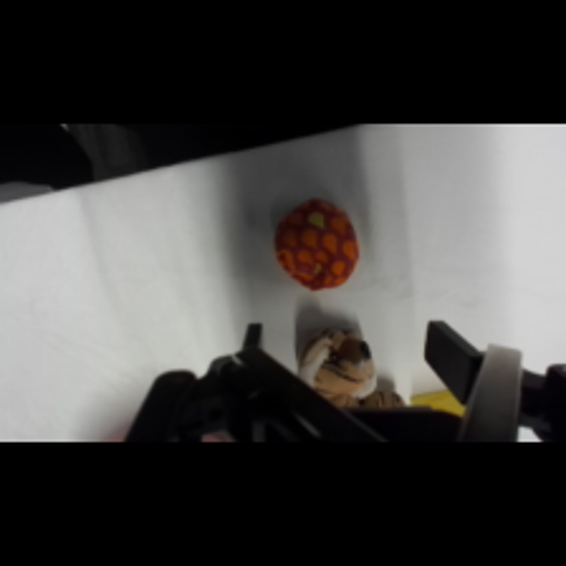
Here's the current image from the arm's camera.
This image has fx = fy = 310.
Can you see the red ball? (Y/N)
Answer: Y
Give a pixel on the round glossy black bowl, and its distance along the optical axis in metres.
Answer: The camera can't see the round glossy black bowl from here.
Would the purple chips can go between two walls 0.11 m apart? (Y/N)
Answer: I can't see the purple chips can here.
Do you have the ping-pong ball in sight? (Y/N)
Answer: N
